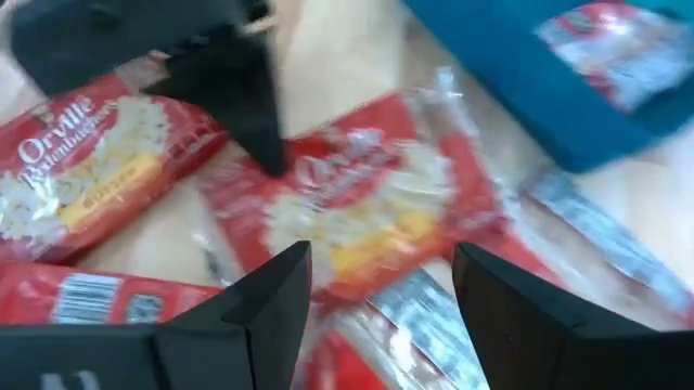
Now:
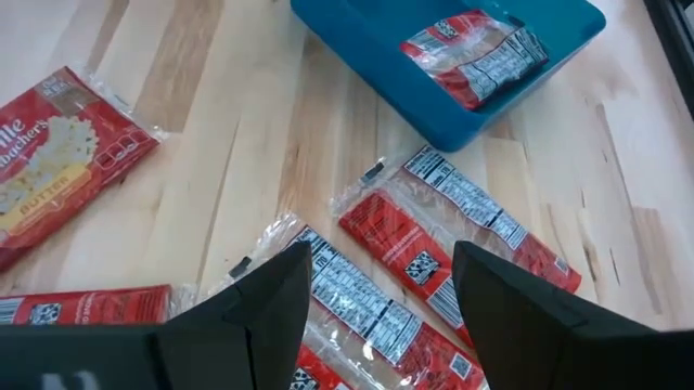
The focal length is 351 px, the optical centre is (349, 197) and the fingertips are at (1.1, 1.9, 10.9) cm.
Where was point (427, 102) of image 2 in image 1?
[570, 112]
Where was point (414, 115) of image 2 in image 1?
[544, 127]
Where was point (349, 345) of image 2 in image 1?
out of view
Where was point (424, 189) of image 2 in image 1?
[554, 222]
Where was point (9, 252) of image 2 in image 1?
[69, 252]
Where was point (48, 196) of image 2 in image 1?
[114, 189]
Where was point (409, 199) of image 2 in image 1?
[536, 234]
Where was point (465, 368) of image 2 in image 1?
out of view
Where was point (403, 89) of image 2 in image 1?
[536, 93]
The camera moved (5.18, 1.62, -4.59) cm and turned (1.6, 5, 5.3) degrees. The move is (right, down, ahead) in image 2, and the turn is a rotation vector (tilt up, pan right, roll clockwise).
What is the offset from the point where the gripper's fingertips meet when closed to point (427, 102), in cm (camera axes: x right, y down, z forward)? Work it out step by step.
In image 1: (570, 112)
Lens distortion: small
Corrected for the turn = (570, 112) rotated by (-1.6, -5, -5.3) degrees = (520, 109)
Shift in x = 520 - 427 = 93 px
Pixels from centre = 520 - 349 = 171 px
Depth = (focal length * move right - pixels from centre * move ahead) / shift = (351 * 5.18 - 171 * (-4.59)) / 93 = (1818.18 - (-784.89)) / 93 = 2603.07 / 93 = 28.0 cm
Right of the camera = (x - centre x) * depth / focal length = (427 - 349) * 28.0 / 351 = 6.2 cm
Down from the camera = (y - centre y) * depth / focal length = (102 - 197) * 28.0 / 351 = -7.6 cm
From the fingertips = (right, down, depth) - fingertips = (6.2, -7.6, 28.0) - (1.1, 1.9, 10.9) = (5.1, -9.5, 17.1) cm
Between the fingers? no
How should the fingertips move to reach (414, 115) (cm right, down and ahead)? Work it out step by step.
In image 1: (544, 127)
Lens distortion: small
Corrected for the turn = (544, 127) rotated by (-1.6, -5, -5.3) degrees = (498, 124)
Shift in x = 498 - 414 = 84 px
Pixels from centre = 498 - 349 = 149 px
Depth = (focal length * move right - pixels from centre * move ahead) / shift = (351 * 5.18 - 149 * (-4.59)) / 84 = (1818.18 - (-683.91)) / 84 = 2502.09 / 84 = 29.8 cm
Right of the camera = (x - centre x) * depth / focal length = (414 - 349) * 29.8 / 351 = 5.5 cm
Down from the camera = (y - centre y) * depth / focal length = (115 - 197) * 29.8 / 351 = -7.0 cm
From the fingertips = (right, down, depth) - fingertips = (5.5, -7.0, 29.8) - (1.1, 1.9, 10.9) = (4.4, -8.9, 18.9) cm
Between the fingers? no
